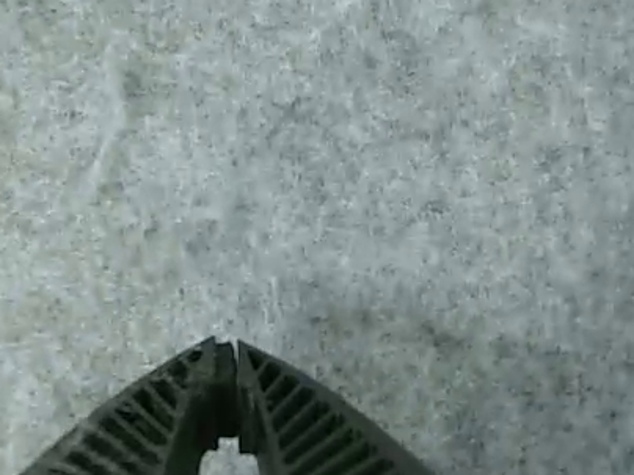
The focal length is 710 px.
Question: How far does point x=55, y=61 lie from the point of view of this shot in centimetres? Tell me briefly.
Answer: Estimated at 17.2 centimeters.

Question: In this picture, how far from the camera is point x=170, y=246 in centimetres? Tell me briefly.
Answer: Approximately 16.0 centimeters.

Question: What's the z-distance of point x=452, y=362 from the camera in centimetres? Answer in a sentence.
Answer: The depth is 15.1 centimeters.

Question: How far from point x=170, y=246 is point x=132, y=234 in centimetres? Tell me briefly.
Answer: Around 0.9 centimeters.

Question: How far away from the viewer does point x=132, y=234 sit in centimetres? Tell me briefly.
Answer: Depth: 16.1 centimeters.

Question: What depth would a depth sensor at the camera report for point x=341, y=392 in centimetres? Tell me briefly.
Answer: Depth: 15.1 centimeters.

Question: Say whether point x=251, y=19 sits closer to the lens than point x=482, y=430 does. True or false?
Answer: false

